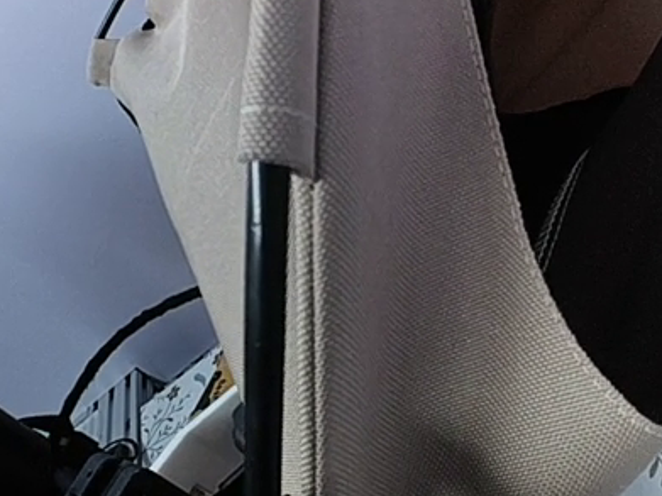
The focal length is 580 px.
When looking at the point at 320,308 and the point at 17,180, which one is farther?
the point at 17,180

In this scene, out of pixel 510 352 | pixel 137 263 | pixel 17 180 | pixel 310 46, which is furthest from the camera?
pixel 137 263

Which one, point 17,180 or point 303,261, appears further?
point 17,180

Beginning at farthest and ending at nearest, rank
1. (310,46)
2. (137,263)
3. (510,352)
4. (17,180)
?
(137,263)
(17,180)
(510,352)
(310,46)

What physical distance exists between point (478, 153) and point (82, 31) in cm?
48.1

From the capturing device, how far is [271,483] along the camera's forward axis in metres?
0.083

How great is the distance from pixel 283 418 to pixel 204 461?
134 mm

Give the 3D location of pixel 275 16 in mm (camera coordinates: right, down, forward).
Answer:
(-8, -33, 78)

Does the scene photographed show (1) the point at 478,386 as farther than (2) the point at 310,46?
Yes

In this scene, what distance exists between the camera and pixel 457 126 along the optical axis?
10.8cm

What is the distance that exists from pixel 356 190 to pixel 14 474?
0.201 metres

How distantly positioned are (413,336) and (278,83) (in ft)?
0.173

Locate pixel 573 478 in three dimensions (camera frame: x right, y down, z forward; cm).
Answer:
(4.9, 4.5, 10.2)

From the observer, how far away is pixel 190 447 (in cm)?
20.4

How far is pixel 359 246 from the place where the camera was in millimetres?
94

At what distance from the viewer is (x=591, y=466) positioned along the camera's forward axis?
3.93 inches

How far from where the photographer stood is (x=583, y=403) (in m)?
0.101

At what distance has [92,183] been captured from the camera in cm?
54.2

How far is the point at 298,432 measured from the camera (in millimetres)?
88

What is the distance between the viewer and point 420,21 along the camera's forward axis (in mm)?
104

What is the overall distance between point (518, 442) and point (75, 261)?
0.562 meters

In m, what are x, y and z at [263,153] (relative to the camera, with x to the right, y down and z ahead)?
(-0.009, -0.013, 0.078)
